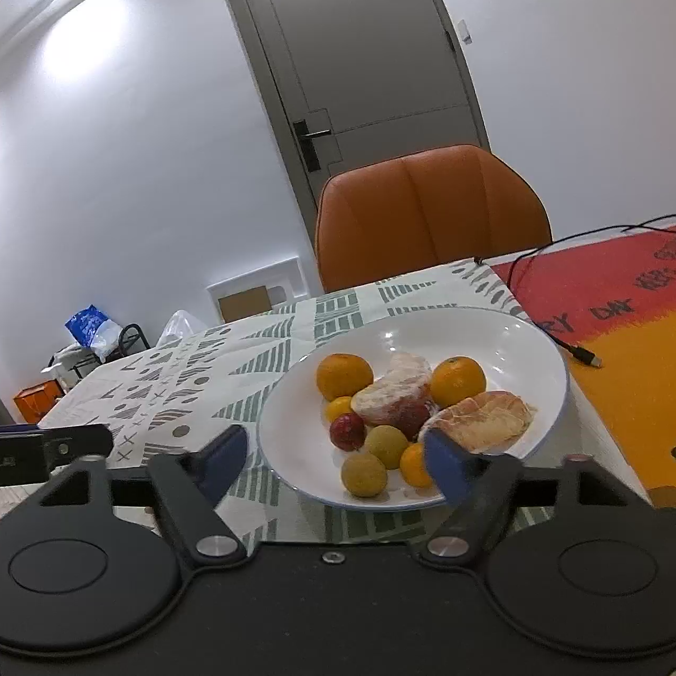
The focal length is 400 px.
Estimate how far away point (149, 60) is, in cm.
133.1
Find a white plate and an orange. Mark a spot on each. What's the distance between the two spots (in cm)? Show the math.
White plate: pixel (517, 358), depth ≈ 25.4 cm
Orange: pixel (458, 379), depth ≈ 24.5 cm
Gap across the image ≈ 4.9 cm
Depth gap = 25.4 - 24.5 = 0.9 cm
Total distance = sqrt(gap across the image^2 + depth gap^2) = sqrt(4.9^2 + 0.9^2) = 5.0 cm
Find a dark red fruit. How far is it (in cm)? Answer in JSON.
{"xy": [347, 431], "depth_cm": 25.1}
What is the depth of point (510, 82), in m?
1.057
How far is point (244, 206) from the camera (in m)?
1.649
